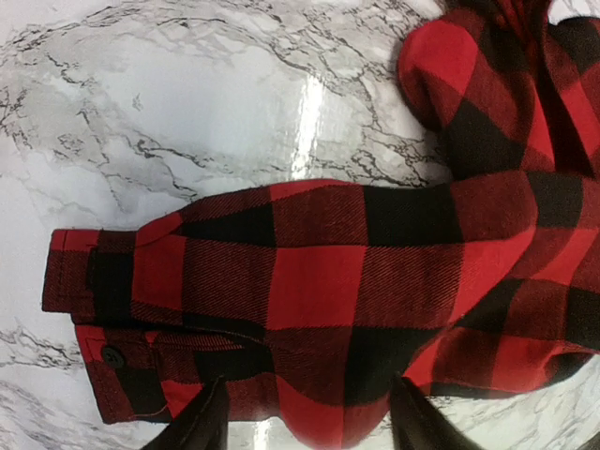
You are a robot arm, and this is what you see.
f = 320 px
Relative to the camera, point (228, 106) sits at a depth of 121mm.
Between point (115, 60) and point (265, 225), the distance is 98mm.
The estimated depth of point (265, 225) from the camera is 118mm.
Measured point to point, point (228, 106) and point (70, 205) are 82mm apart.
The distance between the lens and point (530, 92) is 107mm.
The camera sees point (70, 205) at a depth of 111mm.
